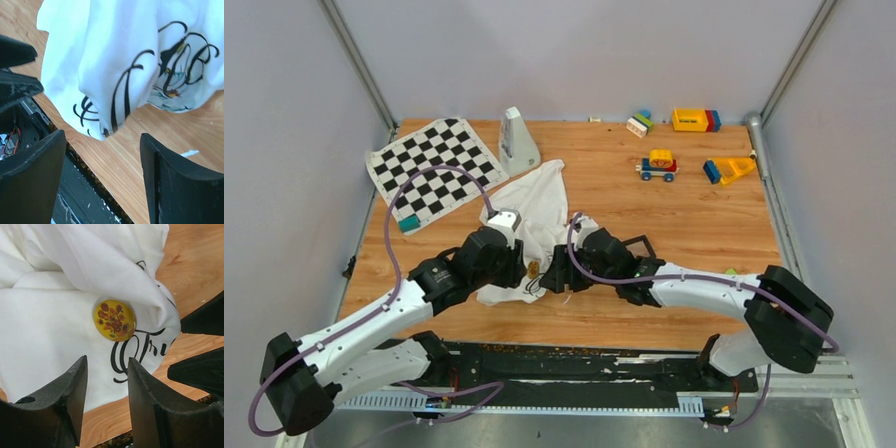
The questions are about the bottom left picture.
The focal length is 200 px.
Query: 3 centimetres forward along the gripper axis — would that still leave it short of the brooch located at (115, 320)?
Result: Yes
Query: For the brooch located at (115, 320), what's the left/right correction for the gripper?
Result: It comes to 0.6 centimetres to the right.
